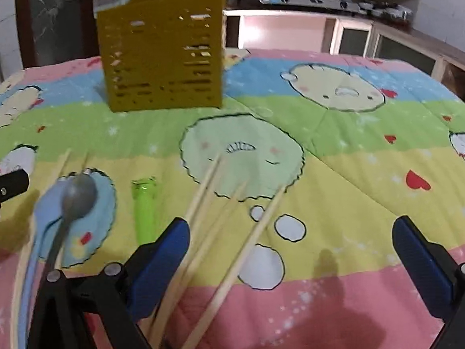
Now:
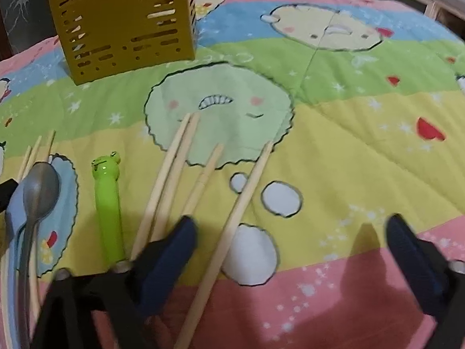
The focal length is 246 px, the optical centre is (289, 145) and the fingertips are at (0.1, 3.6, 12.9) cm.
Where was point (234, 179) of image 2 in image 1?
[254, 210]
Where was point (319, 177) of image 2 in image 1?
[321, 214]
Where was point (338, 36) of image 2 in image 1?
[347, 97]
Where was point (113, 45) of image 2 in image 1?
[151, 84]
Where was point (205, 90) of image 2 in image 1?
[232, 137]
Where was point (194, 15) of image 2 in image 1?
[223, 66]
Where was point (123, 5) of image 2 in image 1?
[165, 51]
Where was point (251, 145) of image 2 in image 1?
[269, 186]
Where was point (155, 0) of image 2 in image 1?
[193, 51]
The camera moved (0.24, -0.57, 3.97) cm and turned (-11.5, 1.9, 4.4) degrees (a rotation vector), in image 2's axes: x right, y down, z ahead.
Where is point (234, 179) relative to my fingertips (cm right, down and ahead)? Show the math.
Same point in image 1: (254, 210)
Lens distortion: too large to triangulate
Depth ≈ 13.8 cm
Right of the camera = (x - centre x) * depth / focal length = (234 - 289) * 13.8 / 246 = -3.1 cm
Down from the camera = (y - centre y) * depth / focal length = (179 - 145) * 13.8 / 246 = 1.9 cm
Offset = (right, down, depth) - fingertips = (-3.1, 1.9, 13.8) - (0.1, 3.6, 12.9) = (-3.2, -1.7, 0.9) cm
Between the fingers? maybe
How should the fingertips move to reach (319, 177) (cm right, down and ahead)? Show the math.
Same point in image 1: (321, 214)
Lens distortion: too large to triangulate
Depth ≈ 14.4 cm
Right of the camera = (x - centre x) * depth / focal length = (319 - 289) * 14.4 / 246 = 1.8 cm
Down from the camera = (y - centre y) * depth / focal length = (177 - 145) * 14.4 / 246 = 1.9 cm
Offset = (right, down, depth) - fingertips = (1.8, 1.9, 14.4) - (0.1, 3.6, 12.9) = (1.7, -1.7, 1.5) cm
Between the fingers? no
